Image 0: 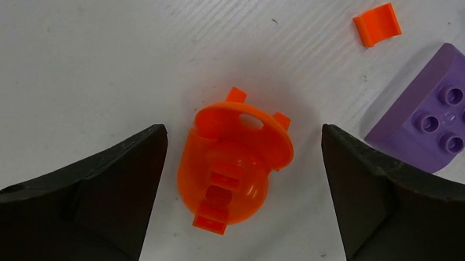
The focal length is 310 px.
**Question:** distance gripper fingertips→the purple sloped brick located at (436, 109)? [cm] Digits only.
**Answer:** 9.0

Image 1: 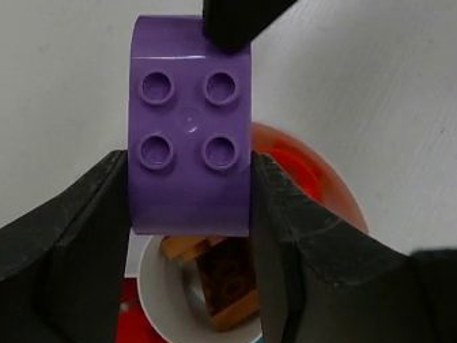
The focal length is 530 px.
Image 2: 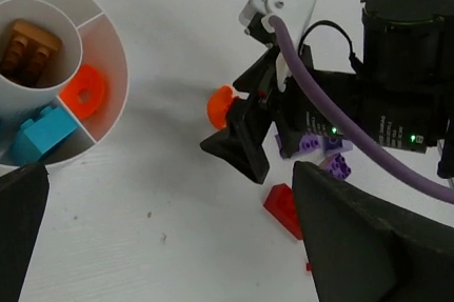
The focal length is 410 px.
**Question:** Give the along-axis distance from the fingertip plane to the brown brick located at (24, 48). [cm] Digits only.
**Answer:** 13.9

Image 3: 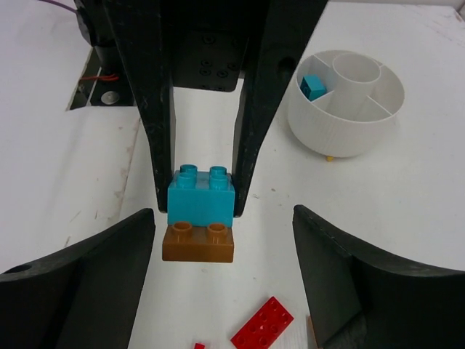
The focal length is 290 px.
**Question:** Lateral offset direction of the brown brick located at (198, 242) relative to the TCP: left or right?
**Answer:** left

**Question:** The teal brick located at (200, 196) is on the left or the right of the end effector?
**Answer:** left

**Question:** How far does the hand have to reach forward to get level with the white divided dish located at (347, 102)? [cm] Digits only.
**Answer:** 23.9

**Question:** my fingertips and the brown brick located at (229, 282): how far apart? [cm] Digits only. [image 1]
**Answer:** 13.0

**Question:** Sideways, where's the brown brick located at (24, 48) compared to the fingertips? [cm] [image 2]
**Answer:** 10.3 to the left

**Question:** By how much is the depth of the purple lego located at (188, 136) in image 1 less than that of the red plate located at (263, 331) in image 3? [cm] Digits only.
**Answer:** 15.7

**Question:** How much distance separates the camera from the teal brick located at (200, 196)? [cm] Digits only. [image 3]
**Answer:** 13.8

